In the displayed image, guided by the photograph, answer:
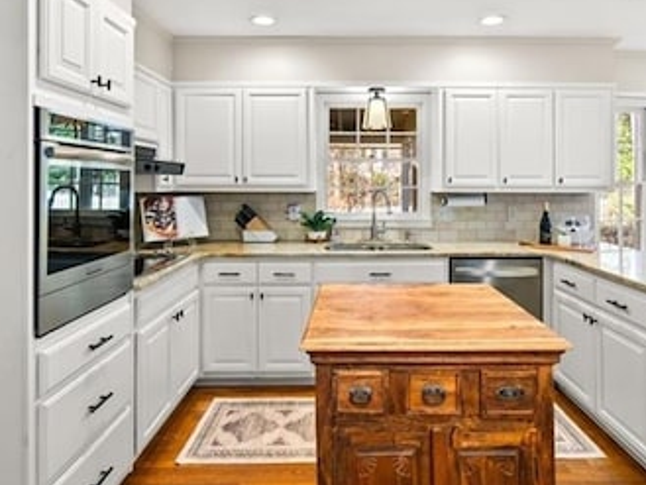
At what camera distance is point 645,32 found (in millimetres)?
3657

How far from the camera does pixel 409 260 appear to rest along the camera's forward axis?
11.6ft

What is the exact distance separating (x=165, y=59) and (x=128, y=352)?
2315mm

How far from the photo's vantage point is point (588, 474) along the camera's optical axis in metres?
2.55

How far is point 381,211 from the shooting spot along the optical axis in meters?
4.20

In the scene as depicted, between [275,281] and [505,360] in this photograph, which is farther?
[275,281]

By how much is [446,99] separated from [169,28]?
7.07 feet

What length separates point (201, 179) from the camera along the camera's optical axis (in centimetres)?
392

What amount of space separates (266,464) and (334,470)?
1.33 metres

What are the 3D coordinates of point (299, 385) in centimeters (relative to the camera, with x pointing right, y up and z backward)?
(-15, -97, -369)

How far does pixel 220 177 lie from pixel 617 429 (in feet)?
9.81

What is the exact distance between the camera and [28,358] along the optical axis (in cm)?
173

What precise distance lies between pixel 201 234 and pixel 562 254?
8.74ft

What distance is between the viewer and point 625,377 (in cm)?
256

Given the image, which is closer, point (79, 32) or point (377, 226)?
point (79, 32)

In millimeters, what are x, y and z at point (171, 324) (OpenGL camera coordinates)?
(-852, -447, -3015)

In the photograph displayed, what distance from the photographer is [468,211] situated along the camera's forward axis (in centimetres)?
418

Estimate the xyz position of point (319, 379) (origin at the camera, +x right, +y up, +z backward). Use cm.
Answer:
(-1, -38, -152)

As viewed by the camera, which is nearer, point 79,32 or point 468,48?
point 79,32

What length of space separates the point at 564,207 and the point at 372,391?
333 cm

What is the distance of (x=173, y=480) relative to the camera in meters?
2.60

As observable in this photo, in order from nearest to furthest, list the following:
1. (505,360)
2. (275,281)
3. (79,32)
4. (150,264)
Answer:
1. (505,360)
2. (79,32)
3. (150,264)
4. (275,281)

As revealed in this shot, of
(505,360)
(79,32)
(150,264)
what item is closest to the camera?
(505,360)
